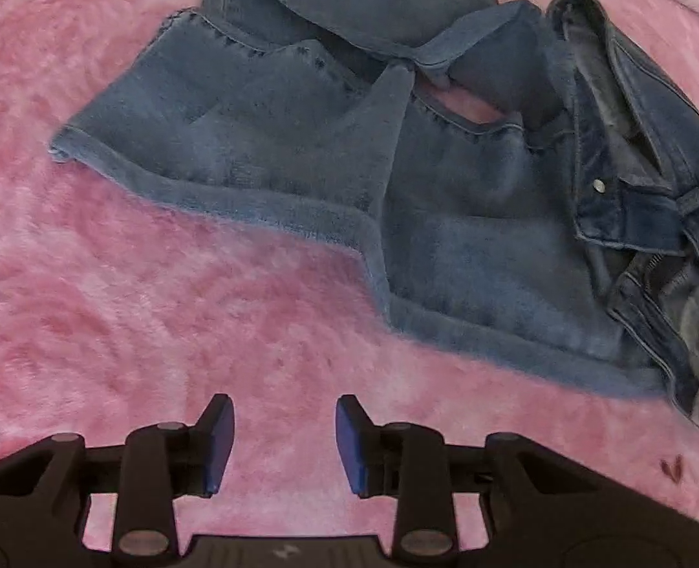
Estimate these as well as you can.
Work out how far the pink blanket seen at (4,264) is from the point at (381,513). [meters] Roughly 0.246 m.
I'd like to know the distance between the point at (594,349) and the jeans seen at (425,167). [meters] Roughly 0.160 m.
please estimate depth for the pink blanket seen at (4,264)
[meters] Roughly 0.222 m.
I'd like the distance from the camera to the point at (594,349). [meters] Roughly 0.283 m.
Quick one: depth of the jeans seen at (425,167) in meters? Roughly 0.302 m.
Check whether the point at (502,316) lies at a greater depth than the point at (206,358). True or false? True.
